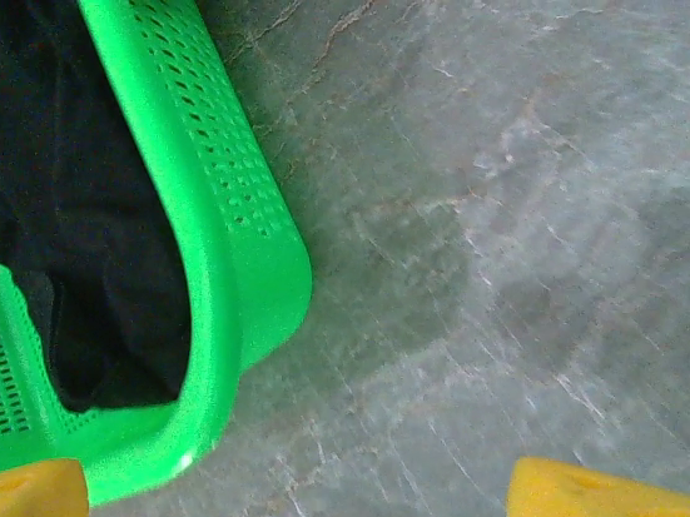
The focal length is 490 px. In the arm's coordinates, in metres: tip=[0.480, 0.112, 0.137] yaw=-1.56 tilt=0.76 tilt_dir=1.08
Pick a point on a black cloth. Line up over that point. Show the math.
Black cloth: at (6, 122)
Going straight down, the gripper lands at: (492, 364)
Error right in the picture ≈ -0.217 m
Error up in the picture ≈ 0.103 m
Picture right, in the arm's axes = (cos(yaw), sin(yaw)) = (cos(-1.56), sin(-1.56)) = (0.011, -1.000)
Picture up, in the arm's axes = (-sin(yaw), cos(yaw)) = (1.000, 0.011)
Move = error right * picture right + error up * picture up = -0.217 * (0.011, -1.000) + 0.103 * (1.000, 0.011) = (0.101, 0.218) m
Goal = tip + move = (0.480, 0.112) + (0.101, 0.218) = (0.581, 0.330) m
Length of the move = sqrt(0.101^2 + 0.218^2) = 0.240 m
Lined up before moving (within 0.02 m)? 0.240 >= 0.02, so no
